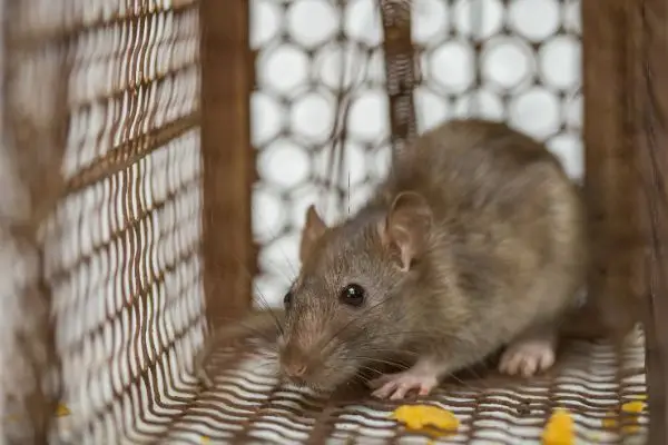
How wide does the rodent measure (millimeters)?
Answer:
63 millimeters
